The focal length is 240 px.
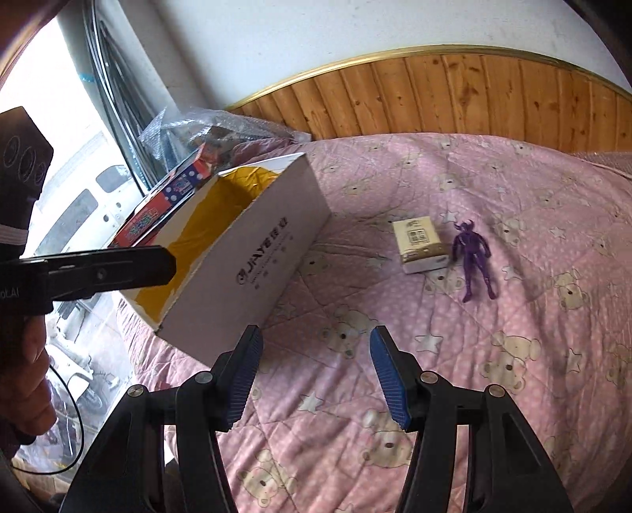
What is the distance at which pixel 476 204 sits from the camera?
287 mm

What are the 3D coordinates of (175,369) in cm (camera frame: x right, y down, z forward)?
(-21.2, 15.4, 30.1)

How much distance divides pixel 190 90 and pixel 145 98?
29.5cm

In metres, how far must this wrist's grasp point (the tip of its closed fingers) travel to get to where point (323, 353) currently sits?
0.129

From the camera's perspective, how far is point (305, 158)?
0.326m

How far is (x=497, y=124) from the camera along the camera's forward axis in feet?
1.195

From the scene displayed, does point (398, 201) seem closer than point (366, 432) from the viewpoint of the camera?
No

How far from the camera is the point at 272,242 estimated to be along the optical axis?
0.293m

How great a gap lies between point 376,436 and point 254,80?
949 millimetres

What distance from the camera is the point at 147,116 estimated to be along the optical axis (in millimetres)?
791

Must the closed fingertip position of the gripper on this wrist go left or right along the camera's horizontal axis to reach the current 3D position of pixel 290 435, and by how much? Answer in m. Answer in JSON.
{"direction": "left", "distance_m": 0.026}

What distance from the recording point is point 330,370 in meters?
0.229

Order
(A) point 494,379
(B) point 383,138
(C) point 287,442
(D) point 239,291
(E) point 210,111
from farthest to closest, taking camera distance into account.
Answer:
1. (E) point 210,111
2. (B) point 383,138
3. (D) point 239,291
4. (C) point 287,442
5. (A) point 494,379

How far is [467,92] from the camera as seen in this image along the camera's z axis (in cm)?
35.4

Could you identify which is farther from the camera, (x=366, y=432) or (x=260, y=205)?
(x=260, y=205)

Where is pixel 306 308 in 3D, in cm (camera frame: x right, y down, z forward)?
(-1.2, 5.0, 29.6)

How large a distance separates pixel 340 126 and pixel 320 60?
0.221 metres

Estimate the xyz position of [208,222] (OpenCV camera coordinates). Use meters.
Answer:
(-0.214, -0.091, 0.446)

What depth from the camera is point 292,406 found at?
0.216 m

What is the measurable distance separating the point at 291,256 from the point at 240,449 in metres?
0.251

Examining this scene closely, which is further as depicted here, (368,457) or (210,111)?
(210,111)

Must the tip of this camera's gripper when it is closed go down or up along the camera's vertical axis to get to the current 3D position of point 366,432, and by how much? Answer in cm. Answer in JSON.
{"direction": "down", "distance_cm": 10.8}

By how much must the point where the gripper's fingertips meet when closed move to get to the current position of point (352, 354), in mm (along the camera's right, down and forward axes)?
(36, 51, 104)

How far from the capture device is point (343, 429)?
0.605ft

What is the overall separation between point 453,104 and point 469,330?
0.513m

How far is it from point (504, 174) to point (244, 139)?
0.804 metres

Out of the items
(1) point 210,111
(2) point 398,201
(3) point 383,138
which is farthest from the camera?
(1) point 210,111
